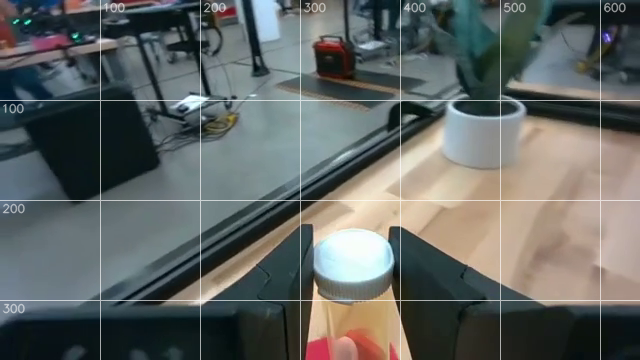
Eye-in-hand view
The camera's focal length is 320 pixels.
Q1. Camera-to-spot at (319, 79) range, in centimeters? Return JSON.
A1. {"answer_cm": 373}

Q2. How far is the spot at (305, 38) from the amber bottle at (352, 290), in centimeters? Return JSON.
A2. {"answer_cm": 552}

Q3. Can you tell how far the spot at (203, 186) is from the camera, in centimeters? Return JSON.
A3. {"answer_cm": 205}

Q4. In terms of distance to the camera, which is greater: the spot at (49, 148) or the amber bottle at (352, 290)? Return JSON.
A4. {"answer": "spot at (49, 148)"}

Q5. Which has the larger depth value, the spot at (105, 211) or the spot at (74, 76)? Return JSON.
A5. {"answer": "spot at (74, 76)"}

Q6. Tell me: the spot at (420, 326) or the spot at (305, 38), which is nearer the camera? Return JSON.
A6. {"answer": "spot at (420, 326)"}

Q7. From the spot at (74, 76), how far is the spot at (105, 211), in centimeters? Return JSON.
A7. {"answer_cm": 147}

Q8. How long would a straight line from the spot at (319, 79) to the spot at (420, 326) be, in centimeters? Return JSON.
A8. {"answer_cm": 385}

